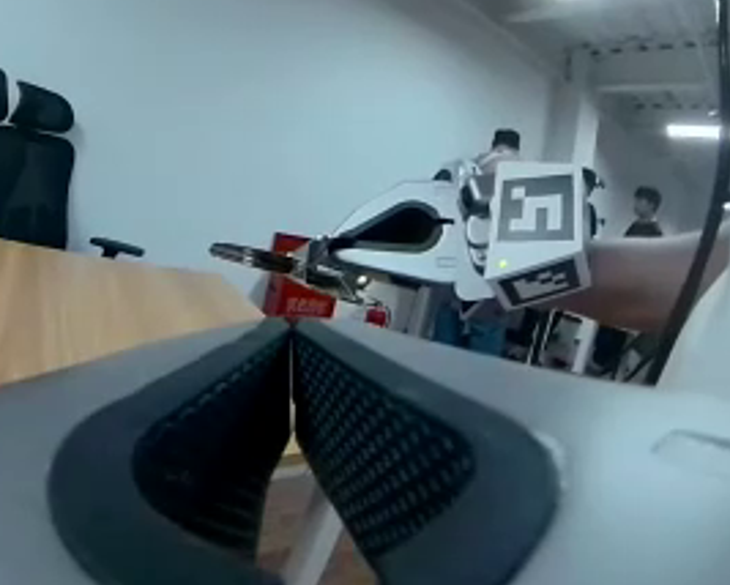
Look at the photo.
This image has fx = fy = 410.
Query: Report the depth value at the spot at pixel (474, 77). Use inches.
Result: 83.3
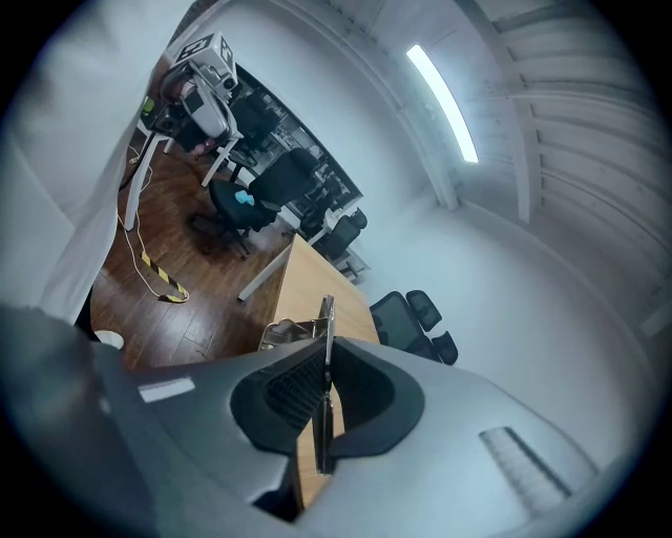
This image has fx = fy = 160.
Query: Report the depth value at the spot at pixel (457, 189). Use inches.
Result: 59.9
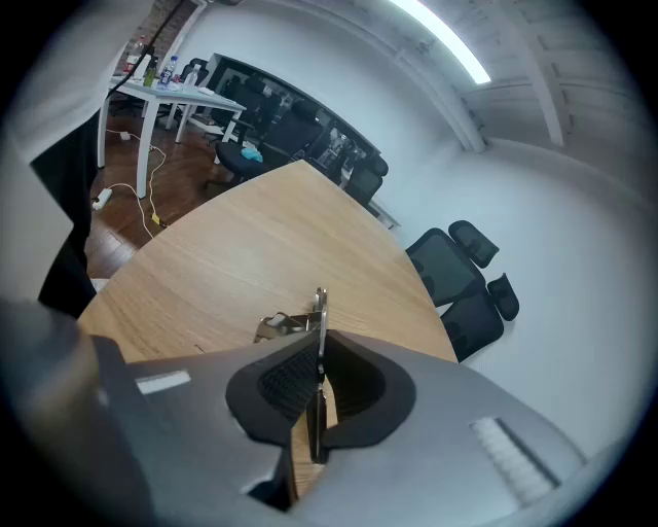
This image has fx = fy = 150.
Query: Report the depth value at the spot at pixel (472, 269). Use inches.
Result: 22.6
